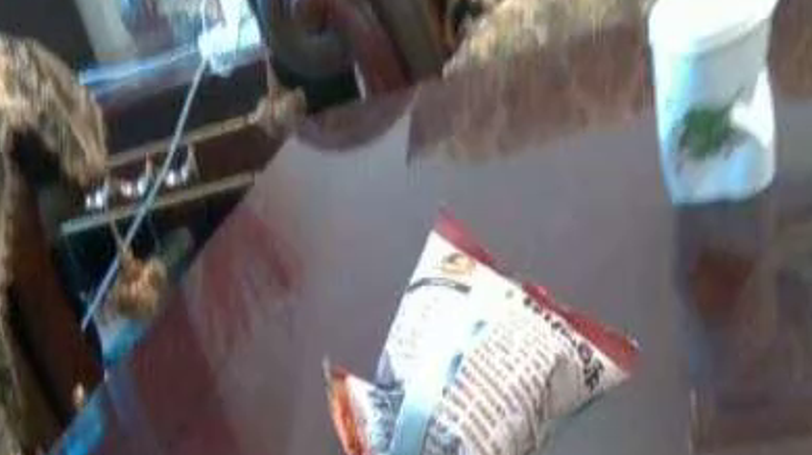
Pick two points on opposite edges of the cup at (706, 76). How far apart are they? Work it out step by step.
Actual size: about 5.3 cm
Edges: (654, 74), (766, 79)
Apparent size = sqrt((766 - 654)^2 + (79 - 74)^2) = 112 px
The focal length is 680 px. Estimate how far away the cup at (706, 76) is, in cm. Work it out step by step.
Distance = focal length * actual size / apparent size = 680 * 5.3 / 112 = 32.2 cm
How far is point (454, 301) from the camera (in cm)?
21.6
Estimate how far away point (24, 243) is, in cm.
83.0
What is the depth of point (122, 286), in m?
1.042
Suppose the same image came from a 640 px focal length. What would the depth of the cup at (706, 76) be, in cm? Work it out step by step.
Distance = focal length * actual size / apparent size = 640 * 5.3 / 112 = 30.3 cm
